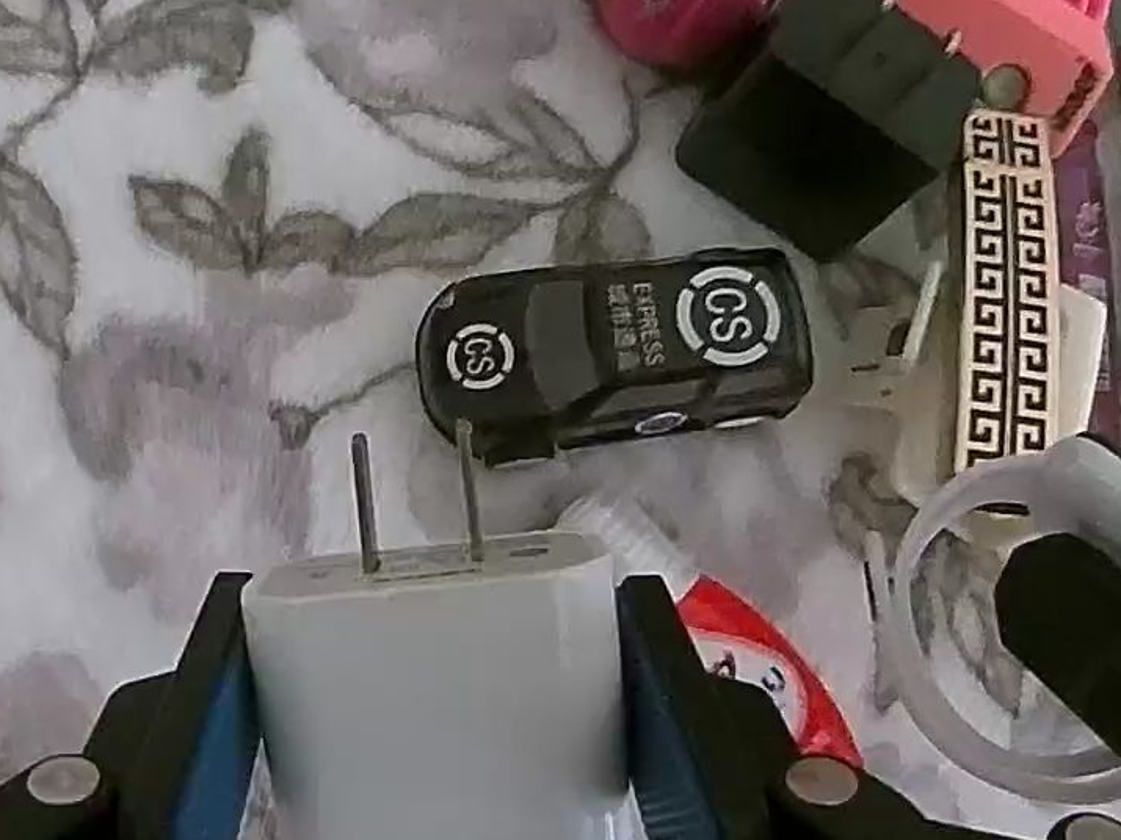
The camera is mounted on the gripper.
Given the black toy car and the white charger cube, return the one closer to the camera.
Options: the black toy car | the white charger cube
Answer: the white charger cube
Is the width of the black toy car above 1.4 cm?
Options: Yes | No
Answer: Yes
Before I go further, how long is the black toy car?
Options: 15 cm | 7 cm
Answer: 7 cm
